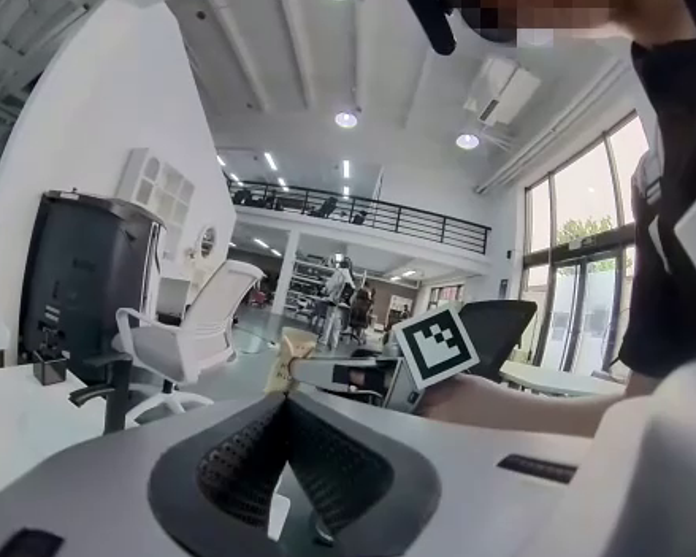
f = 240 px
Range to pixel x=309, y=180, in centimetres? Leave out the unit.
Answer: 694.1
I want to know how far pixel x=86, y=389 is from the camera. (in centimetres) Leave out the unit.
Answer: 20.8
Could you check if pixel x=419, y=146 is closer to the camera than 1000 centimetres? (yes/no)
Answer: Yes
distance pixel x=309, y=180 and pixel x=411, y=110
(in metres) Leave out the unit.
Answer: 3.421
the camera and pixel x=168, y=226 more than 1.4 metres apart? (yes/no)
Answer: Yes
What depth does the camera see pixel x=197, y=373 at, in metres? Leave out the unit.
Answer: 0.757
